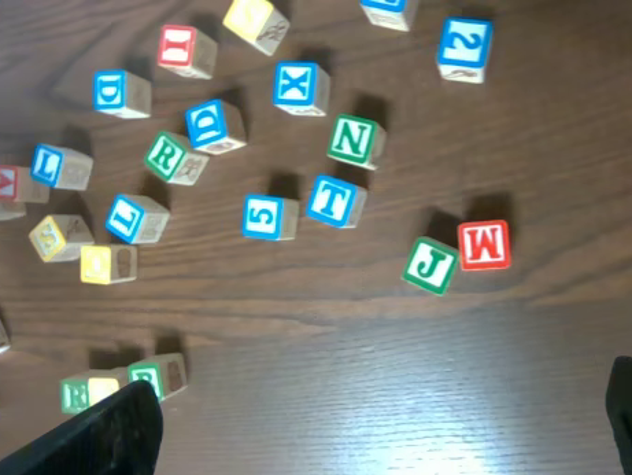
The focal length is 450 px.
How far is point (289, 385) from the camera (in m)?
0.35
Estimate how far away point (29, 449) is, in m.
0.07
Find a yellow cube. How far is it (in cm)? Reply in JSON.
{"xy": [107, 260], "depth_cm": 35.8}
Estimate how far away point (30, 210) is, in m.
0.42
